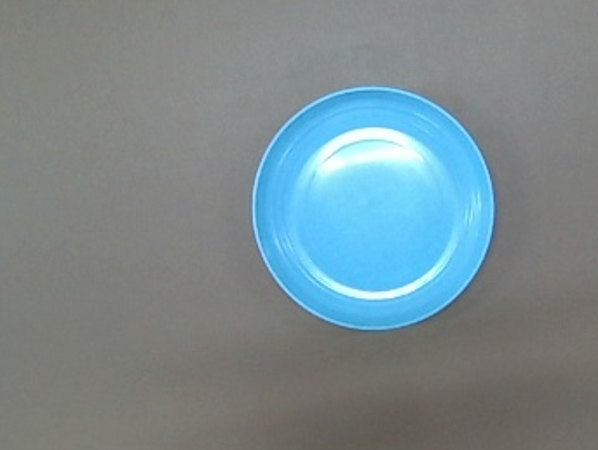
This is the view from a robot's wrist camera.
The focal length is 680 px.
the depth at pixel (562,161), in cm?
around 55.1 centimetres

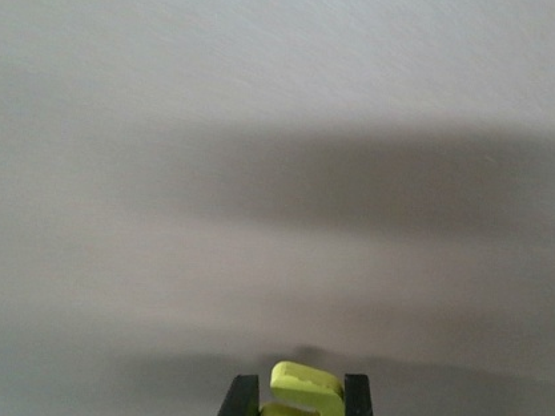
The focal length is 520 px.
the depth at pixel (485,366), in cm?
around 16.3 centimetres

